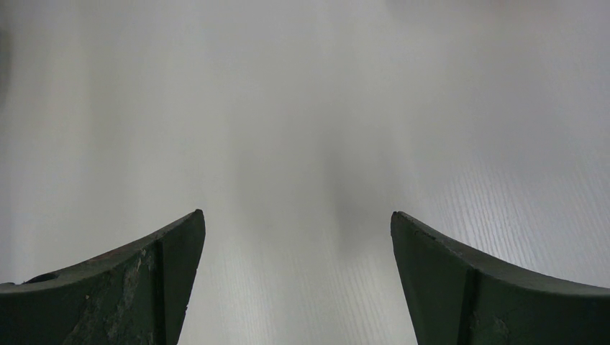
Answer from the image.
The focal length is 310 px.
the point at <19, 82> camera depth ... 47 cm.
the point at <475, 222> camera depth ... 25 cm.
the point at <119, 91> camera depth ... 40 cm.
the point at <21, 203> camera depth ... 43 cm.
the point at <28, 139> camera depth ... 45 cm.
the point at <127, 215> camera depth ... 37 cm.
